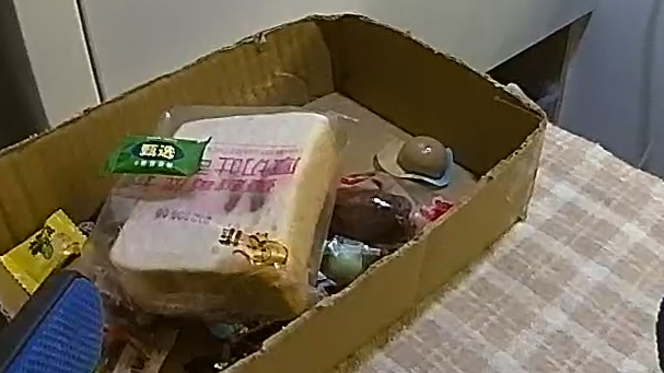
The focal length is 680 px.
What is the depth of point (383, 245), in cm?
30.6
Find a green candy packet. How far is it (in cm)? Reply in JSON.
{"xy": [142, 155], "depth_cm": 27.9}
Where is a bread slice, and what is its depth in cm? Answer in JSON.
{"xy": [221, 245], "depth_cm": 24.3}
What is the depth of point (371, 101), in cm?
43.4
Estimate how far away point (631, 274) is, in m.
0.32
